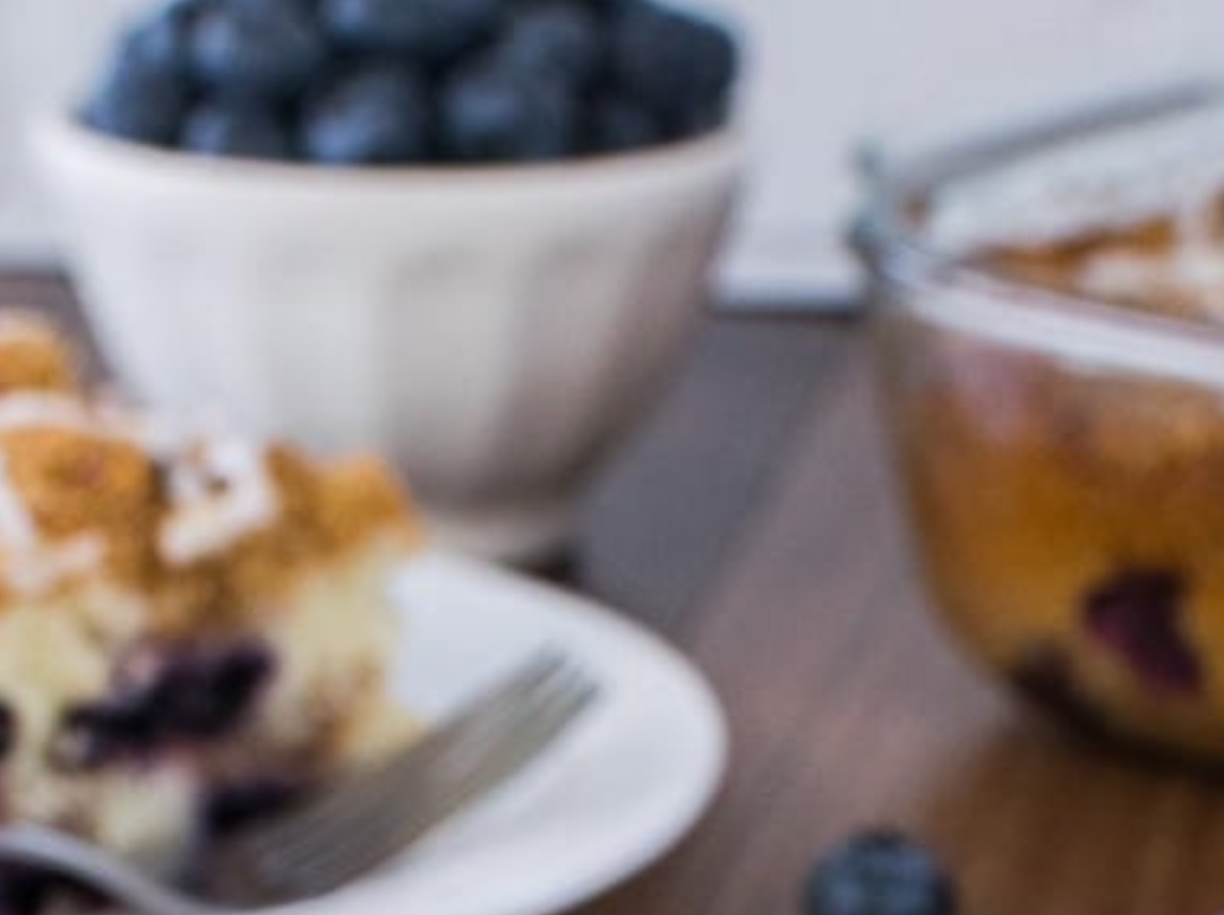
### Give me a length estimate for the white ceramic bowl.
Approx. 3.7 inches.

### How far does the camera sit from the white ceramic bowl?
Approx. 33.7 inches.

